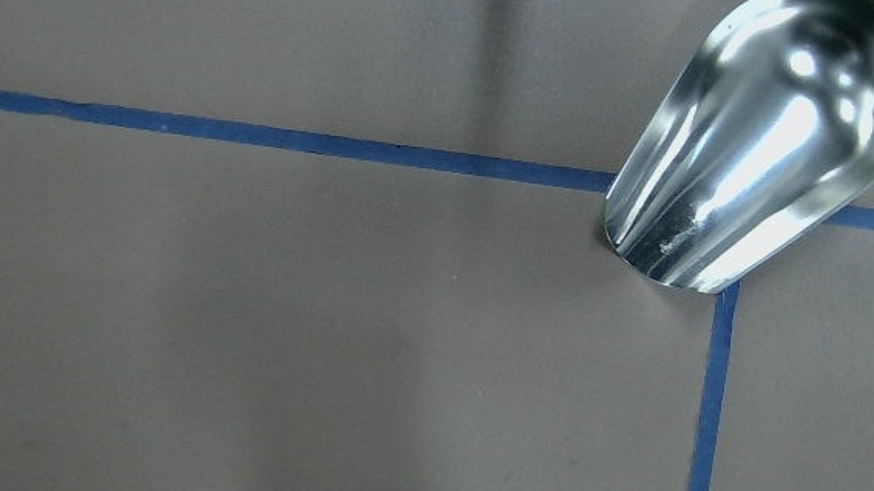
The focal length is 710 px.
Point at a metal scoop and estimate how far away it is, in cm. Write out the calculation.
Position in the image: (792, 110)
Endpoints: (722, 20), (853, 198)
Size in pixels = √((853 − 722)² + (198 − 20)²) = 221 px
True size ≈ 9.7 cm
Distance = focal length × true size / size in pixels = 710 × 9.7 / 221 = 31.2 cm
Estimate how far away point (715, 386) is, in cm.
34.9
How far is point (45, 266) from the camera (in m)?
0.362
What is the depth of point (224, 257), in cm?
35.8
